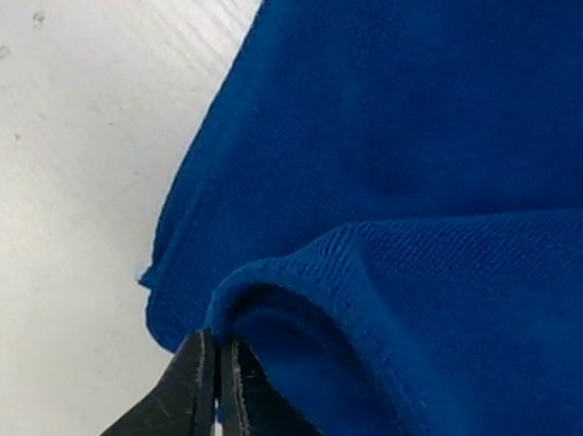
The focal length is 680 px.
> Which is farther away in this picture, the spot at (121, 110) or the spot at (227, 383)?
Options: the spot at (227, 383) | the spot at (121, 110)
the spot at (121, 110)
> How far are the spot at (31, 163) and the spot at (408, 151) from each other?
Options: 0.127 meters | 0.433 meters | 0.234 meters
0.127 meters
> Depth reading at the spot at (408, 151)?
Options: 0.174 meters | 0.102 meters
0.174 meters
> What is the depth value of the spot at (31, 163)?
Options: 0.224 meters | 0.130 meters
0.224 meters
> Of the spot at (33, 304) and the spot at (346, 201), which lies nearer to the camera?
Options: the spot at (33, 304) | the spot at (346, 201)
the spot at (346, 201)
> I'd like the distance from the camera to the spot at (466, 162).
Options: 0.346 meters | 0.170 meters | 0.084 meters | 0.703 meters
0.170 meters
